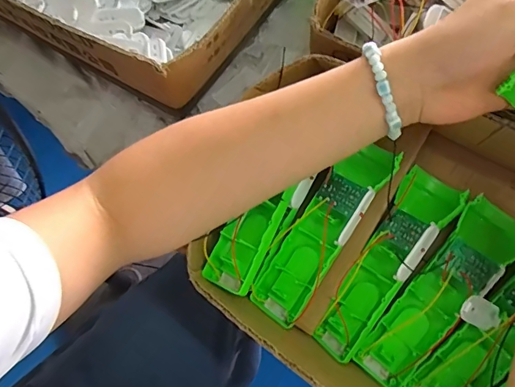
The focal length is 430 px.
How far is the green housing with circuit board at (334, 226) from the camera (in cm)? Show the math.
Edges: (376, 145), (263, 311)
Real span: about 16.1 cm
Span in pixels = sqrt((376 - 263)^2 + (311 - 145)^2) = 201 px
Depth = focal length * real span / span in pixels = 430 * 16.1 / 201 = 34.4 cm
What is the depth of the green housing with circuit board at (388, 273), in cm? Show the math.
Edges: (441, 181), (319, 344)
Real span: about 15.9 cm
Span in pixels = sqrt((441 - 319)^2 + (344 - 181)^2) = 204 px
Depth = focal length * real span / span in pixels = 430 * 15.9 / 204 = 33.5 cm
